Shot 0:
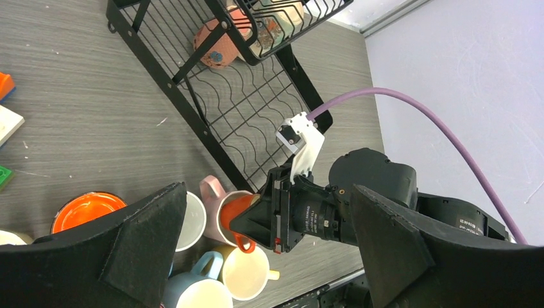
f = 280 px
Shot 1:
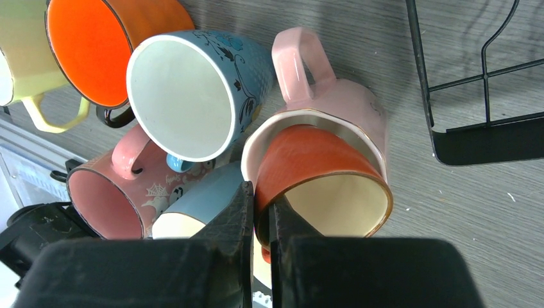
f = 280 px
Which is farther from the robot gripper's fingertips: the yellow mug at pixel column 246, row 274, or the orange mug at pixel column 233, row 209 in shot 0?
the yellow mug
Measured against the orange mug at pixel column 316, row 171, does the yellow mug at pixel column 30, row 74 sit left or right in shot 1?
left
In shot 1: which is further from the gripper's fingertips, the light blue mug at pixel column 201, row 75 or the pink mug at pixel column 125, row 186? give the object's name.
the pink mug
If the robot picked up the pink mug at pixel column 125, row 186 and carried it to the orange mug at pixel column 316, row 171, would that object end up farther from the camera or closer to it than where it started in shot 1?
closer
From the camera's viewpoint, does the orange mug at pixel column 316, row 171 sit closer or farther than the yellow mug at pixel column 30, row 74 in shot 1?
closer
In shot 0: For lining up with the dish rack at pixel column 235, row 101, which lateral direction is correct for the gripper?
left
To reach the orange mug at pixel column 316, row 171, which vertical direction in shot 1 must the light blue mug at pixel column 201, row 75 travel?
down
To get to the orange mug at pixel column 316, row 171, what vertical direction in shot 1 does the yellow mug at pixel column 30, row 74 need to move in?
down
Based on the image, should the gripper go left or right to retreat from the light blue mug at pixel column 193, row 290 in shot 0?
right
